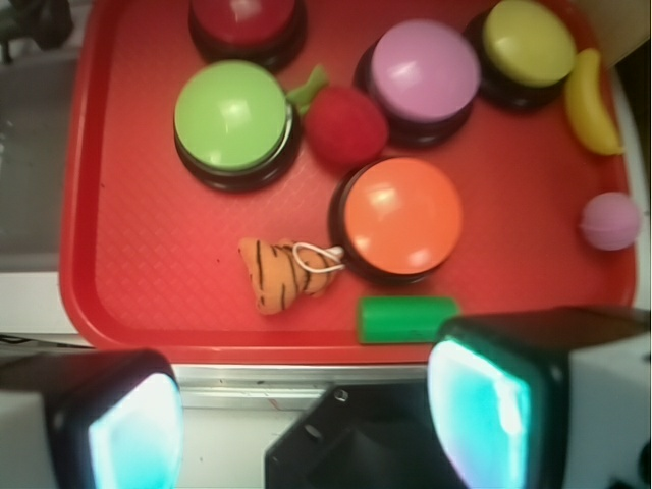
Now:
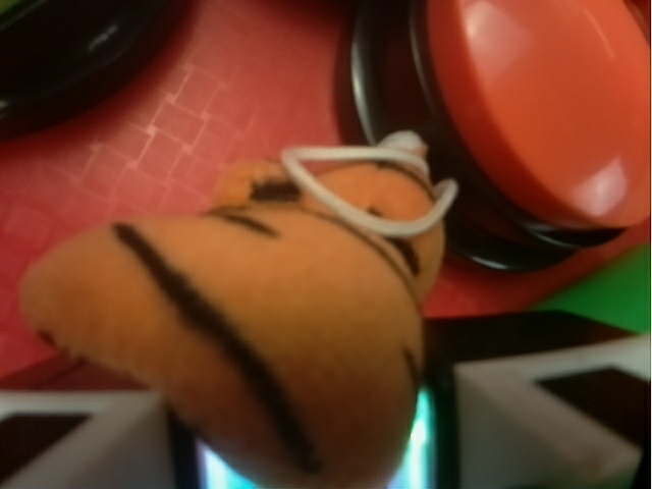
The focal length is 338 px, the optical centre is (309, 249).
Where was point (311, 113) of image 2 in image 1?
[319, 208]
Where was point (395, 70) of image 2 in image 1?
[337, 206]
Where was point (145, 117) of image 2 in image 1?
[268, 197]
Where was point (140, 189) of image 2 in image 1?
[260, 217]
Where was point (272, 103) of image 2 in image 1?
[308, 202]
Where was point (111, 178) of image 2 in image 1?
[253, 212]
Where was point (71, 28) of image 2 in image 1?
[256, 174]
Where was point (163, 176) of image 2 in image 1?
[268, 215]
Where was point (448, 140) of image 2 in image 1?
[341, 230]
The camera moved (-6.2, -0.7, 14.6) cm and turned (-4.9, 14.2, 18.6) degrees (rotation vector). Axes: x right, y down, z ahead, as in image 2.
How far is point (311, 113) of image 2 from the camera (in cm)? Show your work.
In image 1: (319, 208)
Lens distortion: small
Corrected for the turn = (319, 208) rotated by (4.9, -14.2, -18.6) degrees = (216, 190)
Disparity in x = 216 − 311 = -95 px
Pixels from centre = 216 − 309 = -93 px
Depth = (focal length × move right − pixels from centre × move ahead) / disparity = (338 × (-6.2) − (-93) × 14.6) / (-95) = (-2095.6 − (-1357.8)) / (-95) = -737.8 / (-95) = 7.8 cm
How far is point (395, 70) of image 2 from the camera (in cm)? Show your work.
In image 1: (337, 206)
Lens distortion: small
Corrected for the turn = (337, 206) rotated by (4.9, -14.2, -18.6) degrees = (233, 183)
Disparity in x = 233 − 395 = -162 px
Pixels from centre = 233 − 309 = -76 px
Depth = (focal length × move right − pixels from centre × move ahead) / disparity = (338 × (-6.2) − (-76) × 14.6) / (-162) = (-2095.6 − (-1109.6)) / (-162) = -986 / (-162) = 6.1 cm
